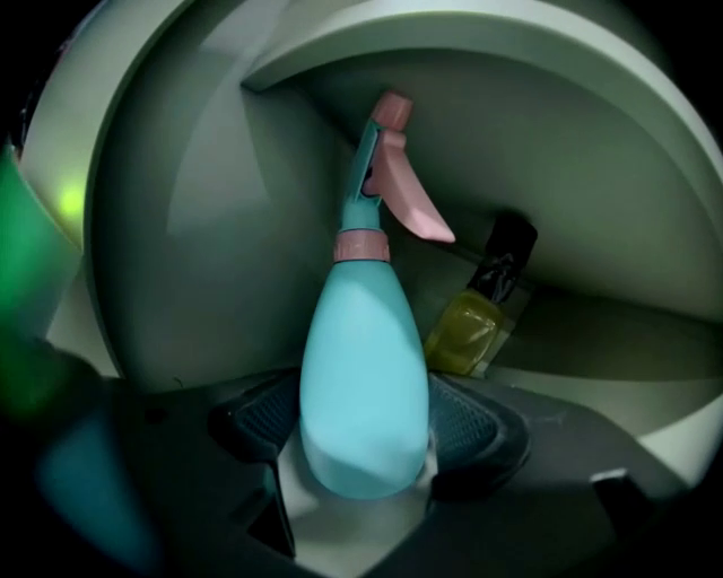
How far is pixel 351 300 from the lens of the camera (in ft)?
0.25

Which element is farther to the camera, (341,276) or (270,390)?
(341,276)

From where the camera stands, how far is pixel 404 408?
0.220ft

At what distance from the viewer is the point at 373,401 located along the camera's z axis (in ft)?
0.21

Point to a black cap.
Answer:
(512, 241)

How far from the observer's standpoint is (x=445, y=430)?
60 millimetres

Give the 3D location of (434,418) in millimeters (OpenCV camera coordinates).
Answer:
(36, 67, 71)

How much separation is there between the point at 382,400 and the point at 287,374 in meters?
0.05

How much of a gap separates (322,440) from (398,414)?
0.121ft

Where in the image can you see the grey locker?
(214, 236)

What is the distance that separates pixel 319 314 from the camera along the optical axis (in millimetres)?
84

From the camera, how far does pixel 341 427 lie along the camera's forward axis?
0.201ft

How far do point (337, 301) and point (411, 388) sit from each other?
0.05 metres

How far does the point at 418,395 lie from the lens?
7.3 cm

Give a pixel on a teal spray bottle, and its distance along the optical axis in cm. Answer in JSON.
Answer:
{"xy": [364, 384], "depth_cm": 6.6}

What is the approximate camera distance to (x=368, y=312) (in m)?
0.07

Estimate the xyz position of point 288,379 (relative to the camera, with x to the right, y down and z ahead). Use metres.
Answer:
(-0.037, 0.046, 0.074)
